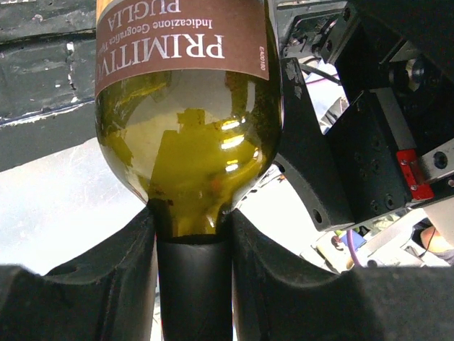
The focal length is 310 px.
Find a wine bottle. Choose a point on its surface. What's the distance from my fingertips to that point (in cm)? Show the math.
Where the fingertips would meet: pixel (192, 207), depth ≈ 14.9 cm
Wine bottle: pixel (189, 116), depth ≈ 9.5 cm
Forward = object depth − fingertip depth = 9.5 − 14.9 = -5.4 cm
Right of the fingertips ≈ 0.0 cm
Down from the fingertips ≈ -3.4 cm
Distance = √(forward² + right² + down²) = √((-5.4)² + 0.0² + (-3.4)²) = 6.4 cm
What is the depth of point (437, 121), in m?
0.11
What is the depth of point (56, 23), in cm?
23.5
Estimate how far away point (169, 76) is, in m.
0.09
